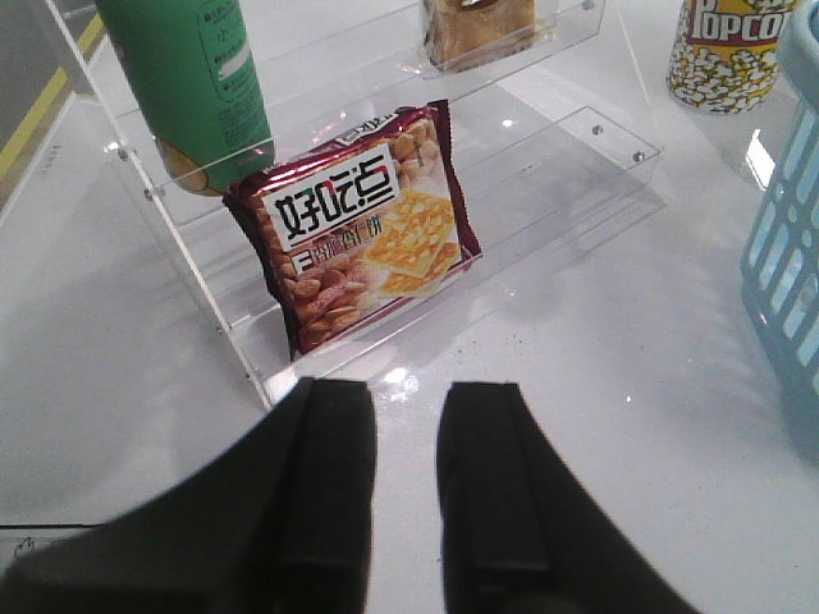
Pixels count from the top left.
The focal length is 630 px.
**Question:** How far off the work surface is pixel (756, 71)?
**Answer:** Its height is 46mm.

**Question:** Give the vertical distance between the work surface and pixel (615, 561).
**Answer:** Its height is 272mm.

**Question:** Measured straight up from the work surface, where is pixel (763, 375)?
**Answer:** Its height is 0mm.

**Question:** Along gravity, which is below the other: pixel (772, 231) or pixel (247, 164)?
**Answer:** It's pixel (772, 231).

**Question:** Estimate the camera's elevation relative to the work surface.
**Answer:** It's 348mm up.

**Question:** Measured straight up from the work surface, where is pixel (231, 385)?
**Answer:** It's 0mm up.

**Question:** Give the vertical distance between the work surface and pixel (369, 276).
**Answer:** Its height is 51mm.

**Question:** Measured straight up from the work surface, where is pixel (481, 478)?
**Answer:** Its height is 266mm.

